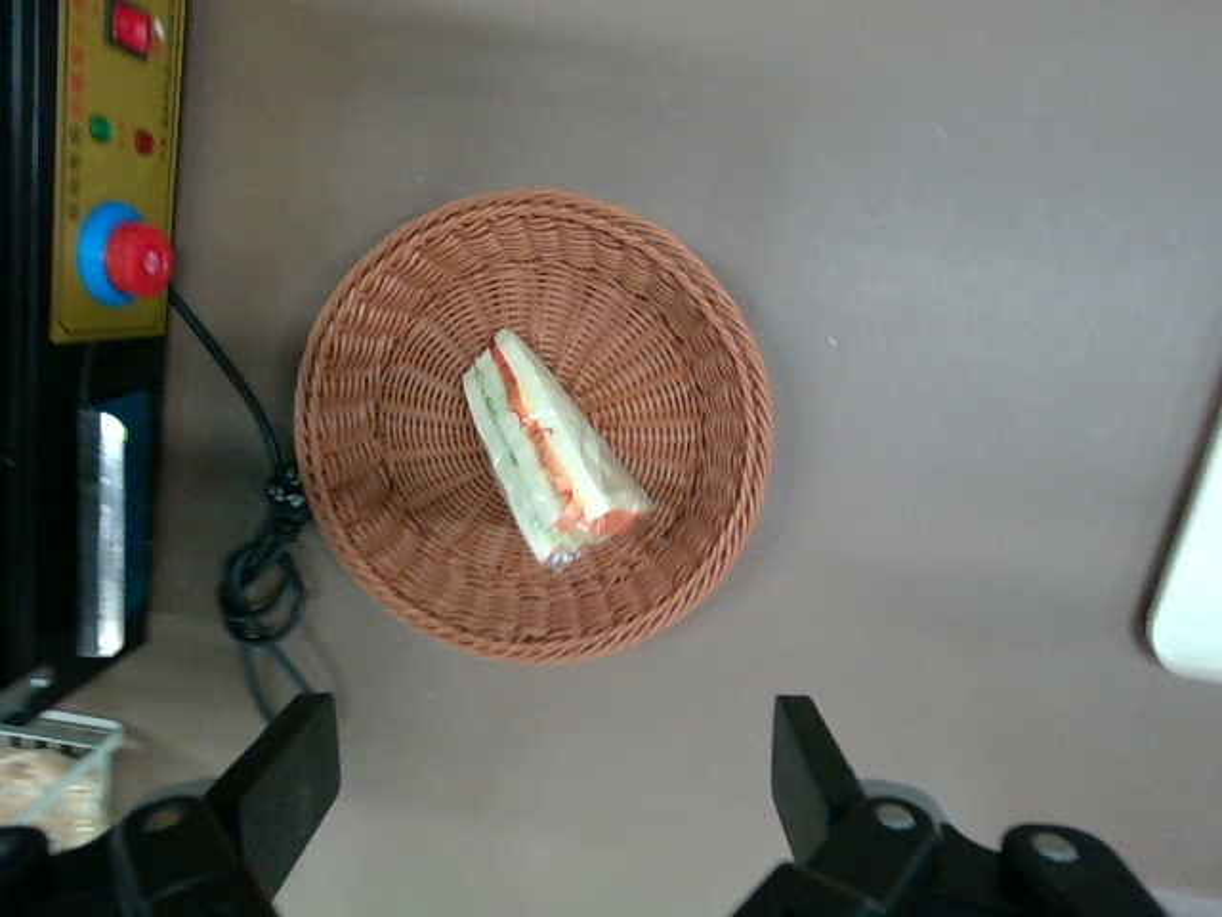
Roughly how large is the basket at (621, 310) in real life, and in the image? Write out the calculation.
Real size ~ 28.8 cm
Edges: (296, 426), (770, 426)
Size in the image = 770 - 296 = 474 px
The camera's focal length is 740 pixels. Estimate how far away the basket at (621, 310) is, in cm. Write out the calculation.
Depth = focal length * real size / size in the image = 740 * 28.8 / 474 = 45.0 cm
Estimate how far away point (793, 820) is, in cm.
13.0
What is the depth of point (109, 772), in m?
0.573
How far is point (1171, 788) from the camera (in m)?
0.551
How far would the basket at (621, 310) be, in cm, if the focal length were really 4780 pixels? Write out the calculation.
Depth = focal length * real size / size in the image = 4780 * 28.8 / 474 = 290.4 cm
